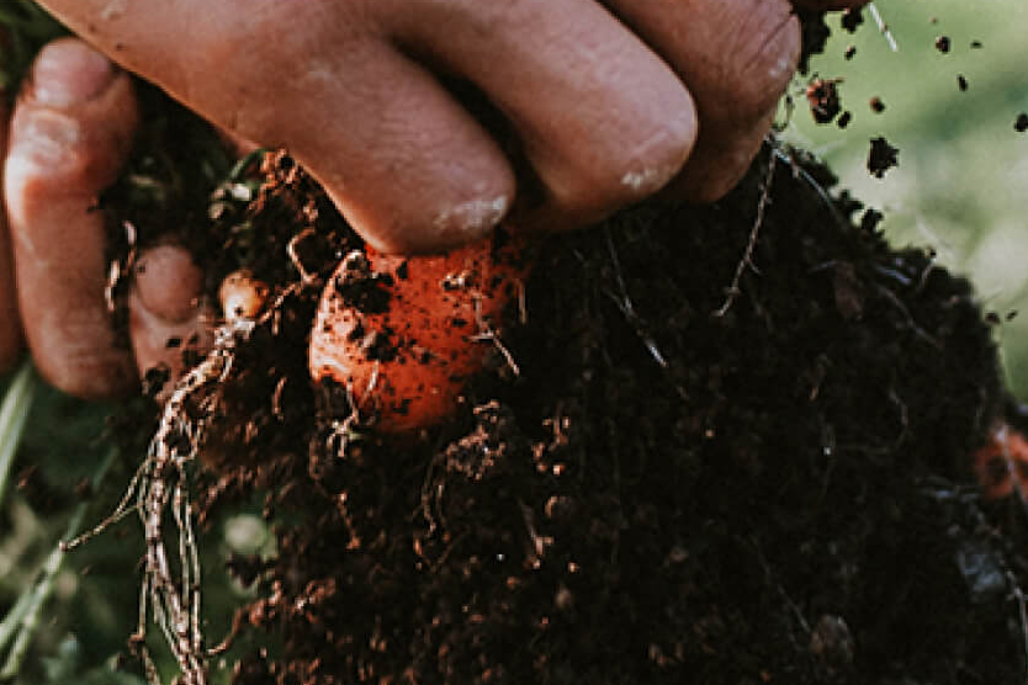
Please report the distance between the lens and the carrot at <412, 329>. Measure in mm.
254mm, roughly.
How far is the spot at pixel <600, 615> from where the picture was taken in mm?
About 252mm from the camera.
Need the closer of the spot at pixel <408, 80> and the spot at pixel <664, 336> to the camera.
The spot at pixel <408, 80>, I think.
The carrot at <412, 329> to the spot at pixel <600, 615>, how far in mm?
I get 42mm.
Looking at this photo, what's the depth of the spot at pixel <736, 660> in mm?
I'd say 256mm.
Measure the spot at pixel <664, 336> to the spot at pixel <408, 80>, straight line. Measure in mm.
It comes to 58mm.
